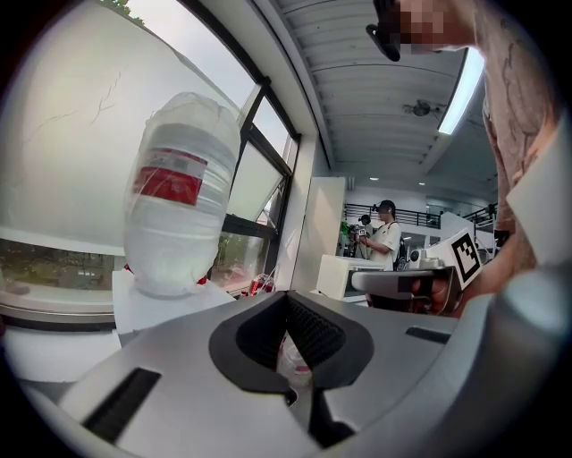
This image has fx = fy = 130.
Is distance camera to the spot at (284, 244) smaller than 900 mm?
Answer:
no
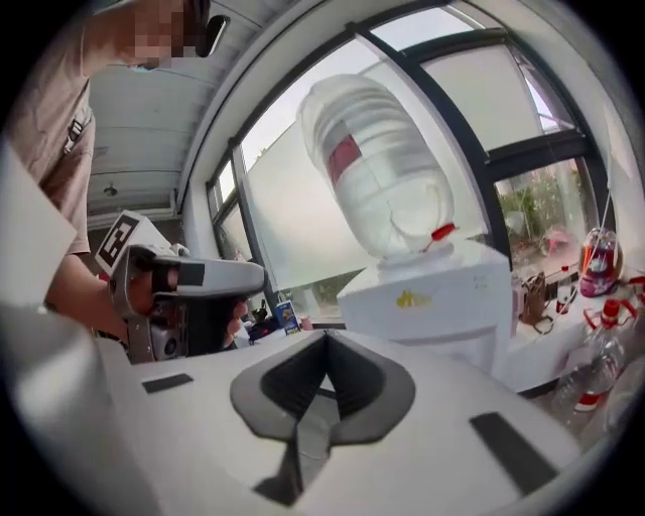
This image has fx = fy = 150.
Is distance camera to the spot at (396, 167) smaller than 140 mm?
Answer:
no
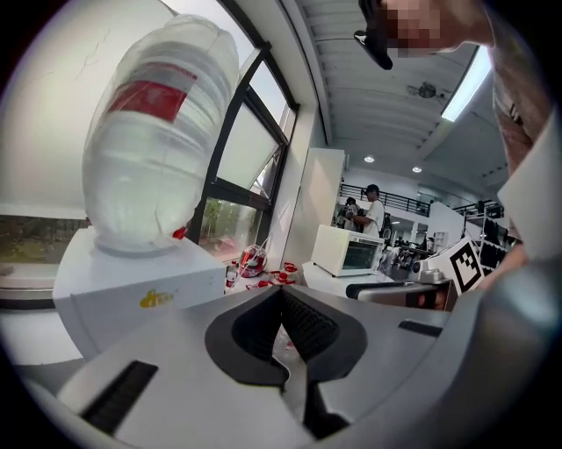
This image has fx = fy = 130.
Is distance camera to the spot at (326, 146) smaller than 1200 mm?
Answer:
no
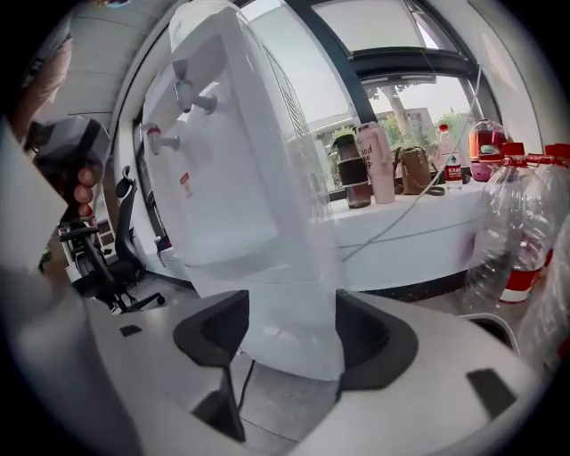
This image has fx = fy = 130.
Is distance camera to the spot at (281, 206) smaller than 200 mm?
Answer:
yes
